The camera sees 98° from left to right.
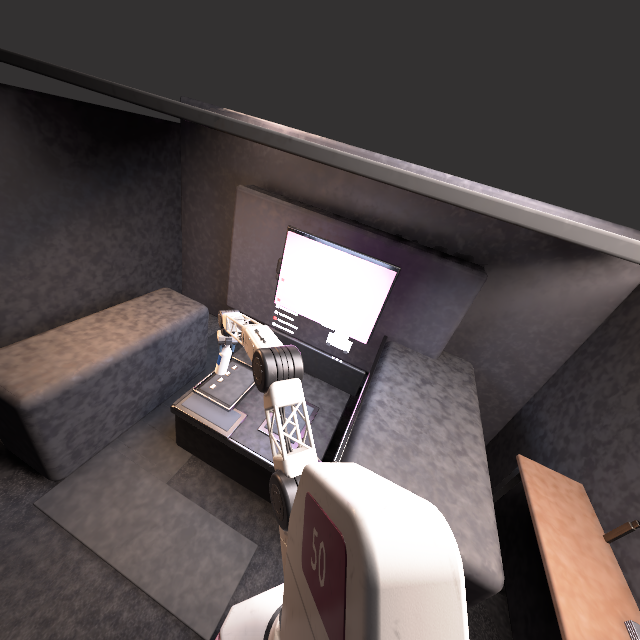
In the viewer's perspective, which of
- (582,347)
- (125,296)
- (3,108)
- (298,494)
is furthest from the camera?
(125,296)

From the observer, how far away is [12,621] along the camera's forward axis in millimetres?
1163

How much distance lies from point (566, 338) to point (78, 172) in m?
3.570

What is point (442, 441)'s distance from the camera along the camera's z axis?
4.718 ft

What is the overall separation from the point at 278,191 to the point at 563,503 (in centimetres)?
268.3

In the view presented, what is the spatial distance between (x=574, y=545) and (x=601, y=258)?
1.586 meters

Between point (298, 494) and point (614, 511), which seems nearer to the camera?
point (298, 494)

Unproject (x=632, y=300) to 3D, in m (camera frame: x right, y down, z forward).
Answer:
(1.909, -0.119, 1.702)

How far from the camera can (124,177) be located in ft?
7.127

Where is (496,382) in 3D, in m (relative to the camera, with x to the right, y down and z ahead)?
(1.454, 0.515, 2.295)

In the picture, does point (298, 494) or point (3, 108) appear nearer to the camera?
point (298, 494)

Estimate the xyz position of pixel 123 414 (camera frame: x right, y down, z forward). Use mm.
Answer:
(-1263, 607, 1790)

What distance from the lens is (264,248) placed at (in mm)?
2232

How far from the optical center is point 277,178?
7.493 ft

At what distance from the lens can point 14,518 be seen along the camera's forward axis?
4.664 feet

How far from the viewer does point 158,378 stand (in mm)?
1959

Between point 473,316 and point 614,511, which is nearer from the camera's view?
point 614,511

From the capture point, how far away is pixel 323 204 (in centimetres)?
223.0

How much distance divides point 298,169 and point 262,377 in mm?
1948

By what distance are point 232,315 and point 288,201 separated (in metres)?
1.167

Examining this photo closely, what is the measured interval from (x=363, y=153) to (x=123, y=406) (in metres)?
2.332

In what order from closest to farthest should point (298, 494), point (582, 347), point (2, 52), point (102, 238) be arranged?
point (298, 494) < point (2, 52) < point (582, 347) < point (102, 238)

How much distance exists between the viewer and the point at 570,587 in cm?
106.4
